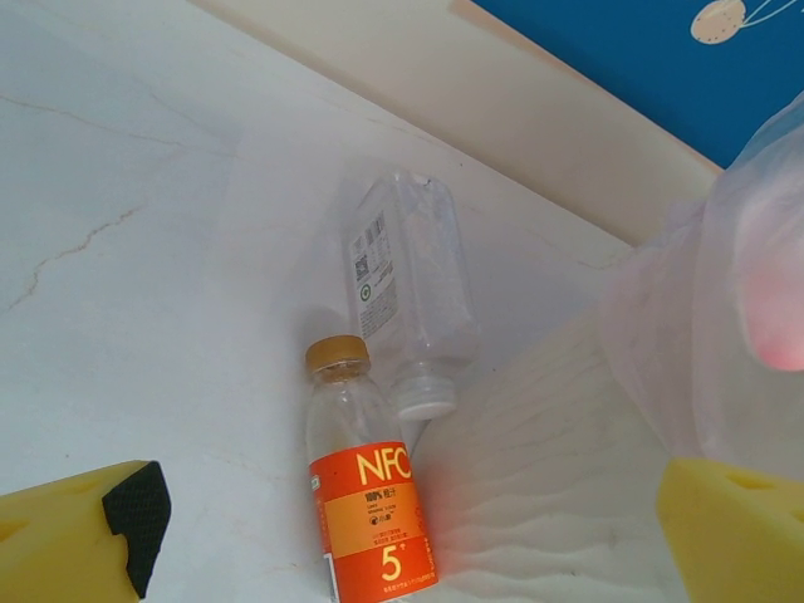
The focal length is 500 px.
Would the white cap at pixel [425, 396] be narrow enough for fingers opened to 20 mm? Answer yes or no.
=> no
is the white cap at pixel [425, 396] down or up from the white label at pixel [374, 283] in the photo? one word answer
=> down
